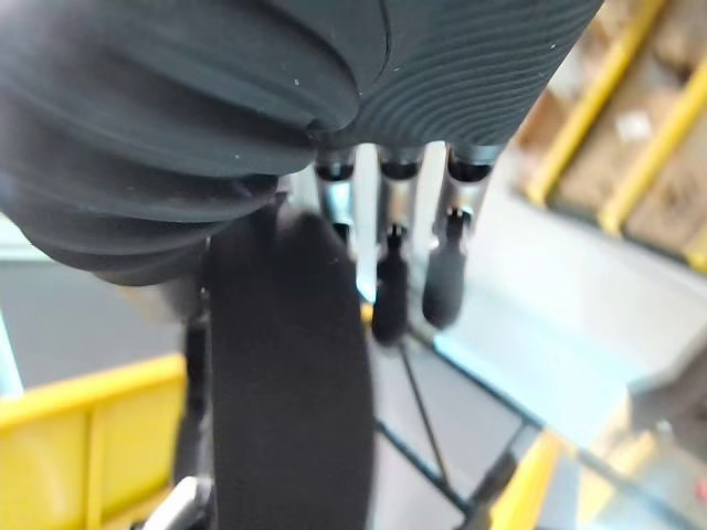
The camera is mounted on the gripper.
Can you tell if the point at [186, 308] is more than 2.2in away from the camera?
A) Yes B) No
A

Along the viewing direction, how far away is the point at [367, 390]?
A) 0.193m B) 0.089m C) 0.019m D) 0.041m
B

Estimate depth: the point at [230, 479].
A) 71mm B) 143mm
A

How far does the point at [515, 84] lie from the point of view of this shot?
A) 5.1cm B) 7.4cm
B

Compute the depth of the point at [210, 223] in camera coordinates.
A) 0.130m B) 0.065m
B

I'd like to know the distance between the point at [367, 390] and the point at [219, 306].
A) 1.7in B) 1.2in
A

